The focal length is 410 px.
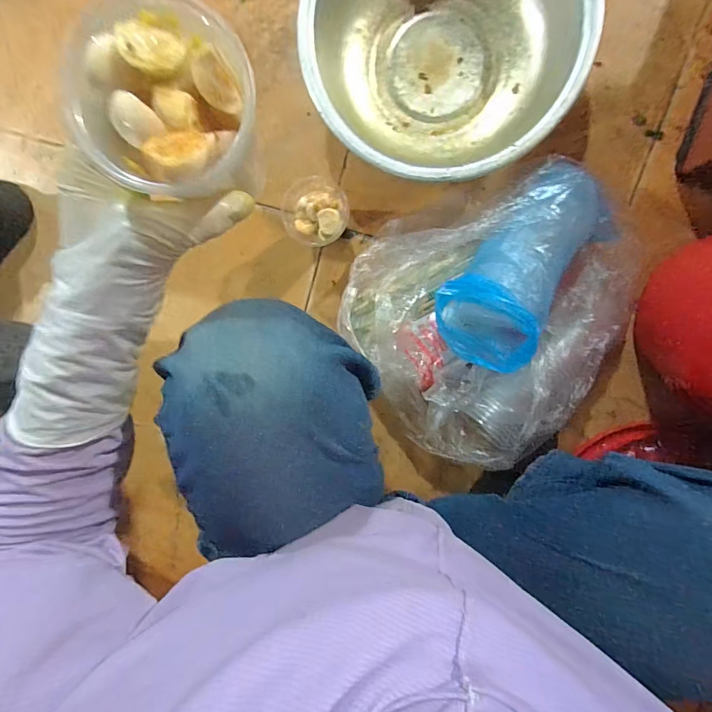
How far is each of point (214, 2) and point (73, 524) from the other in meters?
0.676

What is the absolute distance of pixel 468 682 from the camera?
0.179 m

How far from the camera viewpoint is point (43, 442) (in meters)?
0.256

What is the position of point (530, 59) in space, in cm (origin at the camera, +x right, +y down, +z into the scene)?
(23.0, -39.0, 54.6)

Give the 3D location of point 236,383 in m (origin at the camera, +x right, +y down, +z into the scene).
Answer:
(-0.065, 0.015, 0.224)

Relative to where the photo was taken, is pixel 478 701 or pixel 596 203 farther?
pixel 596 203

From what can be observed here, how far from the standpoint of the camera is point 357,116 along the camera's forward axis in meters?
0.561

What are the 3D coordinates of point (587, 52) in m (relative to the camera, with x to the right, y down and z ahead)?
(0.267, -0.349, 0.477)

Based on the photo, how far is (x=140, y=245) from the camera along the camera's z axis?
219mm

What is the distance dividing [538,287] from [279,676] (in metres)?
0.450

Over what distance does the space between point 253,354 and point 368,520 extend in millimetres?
198

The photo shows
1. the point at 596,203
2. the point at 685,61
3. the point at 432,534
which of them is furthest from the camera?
the point at 685,61

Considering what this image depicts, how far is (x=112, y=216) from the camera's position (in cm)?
21.3

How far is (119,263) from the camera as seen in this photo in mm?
220

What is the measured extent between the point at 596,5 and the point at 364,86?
279 millimetres

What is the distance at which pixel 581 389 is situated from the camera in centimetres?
52.7

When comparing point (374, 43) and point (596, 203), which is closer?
point (596, 203)

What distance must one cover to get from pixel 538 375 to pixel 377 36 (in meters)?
0.504

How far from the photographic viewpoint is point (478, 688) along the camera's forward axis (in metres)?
0.176

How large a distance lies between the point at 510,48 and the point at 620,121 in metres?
0.180

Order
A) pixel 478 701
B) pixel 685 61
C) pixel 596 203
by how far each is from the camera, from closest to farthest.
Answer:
pixel 478 701, pixel 596 203, pixel 685 61

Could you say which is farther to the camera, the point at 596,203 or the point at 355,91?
the point at 355,91

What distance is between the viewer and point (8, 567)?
25.6 cm
